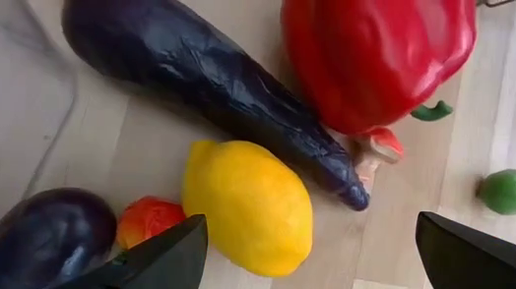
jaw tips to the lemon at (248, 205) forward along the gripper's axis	2.2 centimetres.
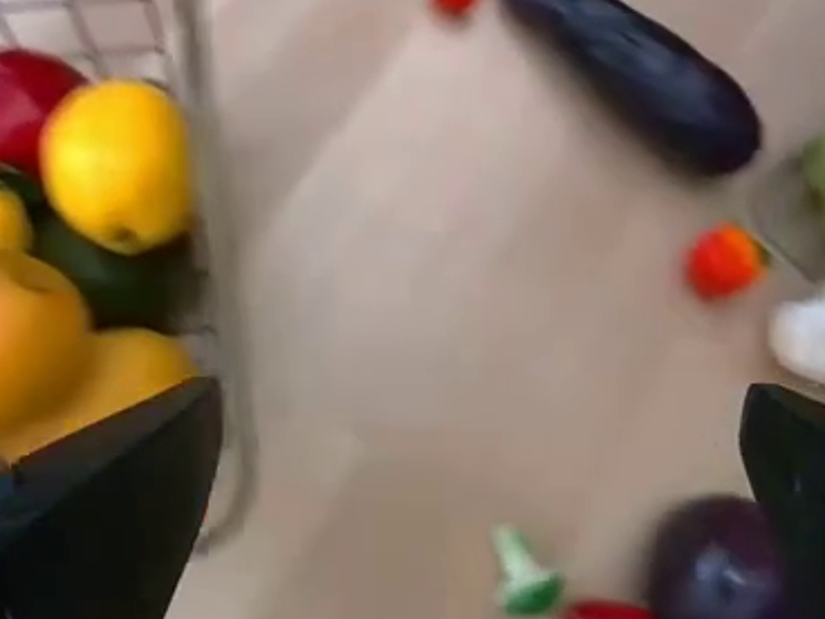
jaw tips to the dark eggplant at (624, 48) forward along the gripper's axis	25.1 centimetres.
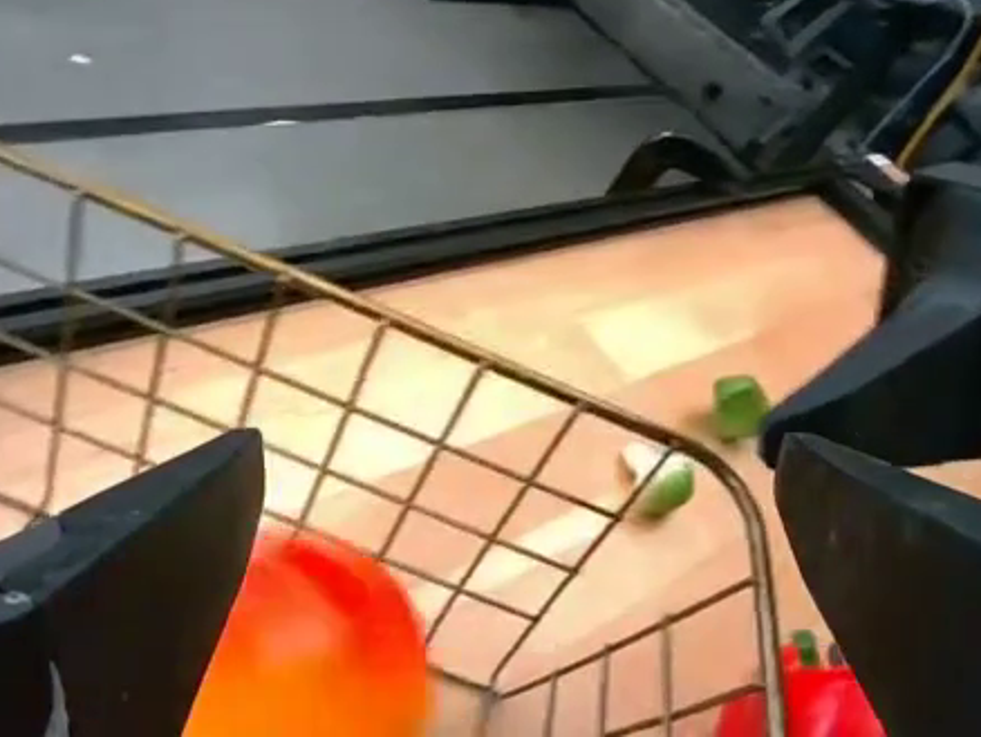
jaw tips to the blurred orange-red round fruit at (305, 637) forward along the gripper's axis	3.6 centimetres.
